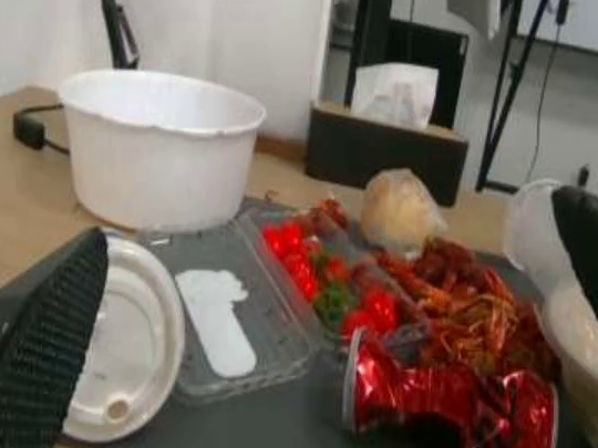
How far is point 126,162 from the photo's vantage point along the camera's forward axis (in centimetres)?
49.1

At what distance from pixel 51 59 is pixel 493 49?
7.890ft

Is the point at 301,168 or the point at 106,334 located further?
the point at 301,168

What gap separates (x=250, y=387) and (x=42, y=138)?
43.9cm

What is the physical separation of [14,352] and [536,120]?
3.110 metres

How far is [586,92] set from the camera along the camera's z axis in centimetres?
281.6

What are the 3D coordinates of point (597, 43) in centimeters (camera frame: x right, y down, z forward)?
(137.3, -62.2, 247.8)

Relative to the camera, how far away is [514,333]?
451 mm

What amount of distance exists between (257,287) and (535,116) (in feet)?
9.123

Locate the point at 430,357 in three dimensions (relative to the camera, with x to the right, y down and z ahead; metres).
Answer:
(0.096, 0.074, 0.403)

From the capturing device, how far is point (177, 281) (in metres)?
0.453

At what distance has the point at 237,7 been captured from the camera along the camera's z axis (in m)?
0.791

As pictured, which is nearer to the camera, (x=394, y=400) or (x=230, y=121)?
(x=394, y=400)

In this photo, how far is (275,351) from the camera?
0.388 meters

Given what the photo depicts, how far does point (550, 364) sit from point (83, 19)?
2.488 feet

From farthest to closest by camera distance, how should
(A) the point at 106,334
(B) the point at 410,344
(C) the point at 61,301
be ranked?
(B) the point at 410,344 → (A) the point at 106,334 → (C) the point at 61,301

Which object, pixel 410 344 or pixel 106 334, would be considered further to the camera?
pixel 410 344

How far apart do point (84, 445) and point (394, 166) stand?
54.6cm

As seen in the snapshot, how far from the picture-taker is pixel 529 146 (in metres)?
2.910

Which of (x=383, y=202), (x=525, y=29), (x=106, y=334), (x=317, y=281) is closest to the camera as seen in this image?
(x=106, y=334)

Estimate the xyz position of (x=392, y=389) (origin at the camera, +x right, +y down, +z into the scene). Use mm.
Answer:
(55, 73, 323)

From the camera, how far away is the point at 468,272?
52.9 centimetres

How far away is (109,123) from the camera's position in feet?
1.566
